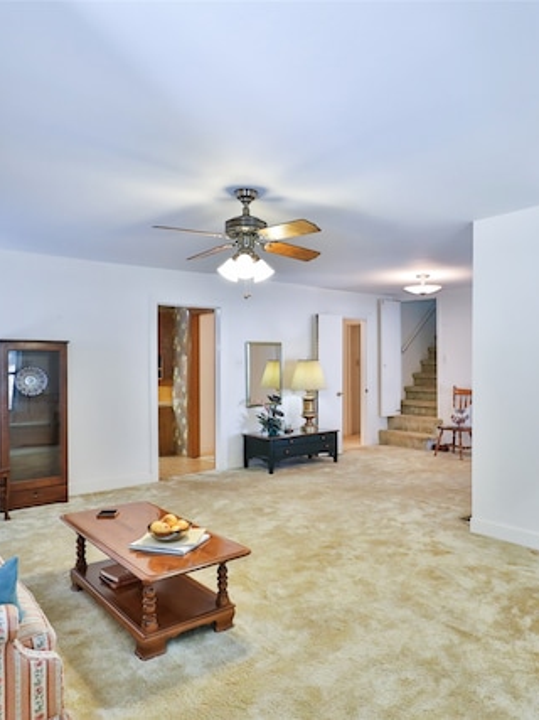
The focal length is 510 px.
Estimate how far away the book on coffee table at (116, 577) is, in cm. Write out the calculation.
Endpoints: (98, 577), (137, 578)
Actual size ~ 21.5 cm
Size in pixels = sqrt((137 - 98)**2 + (578 - 577)**2) = 39 px
Distance = focal length * actual size / size in pixels = 510 * 21.5 / 39 = 281.2 cm
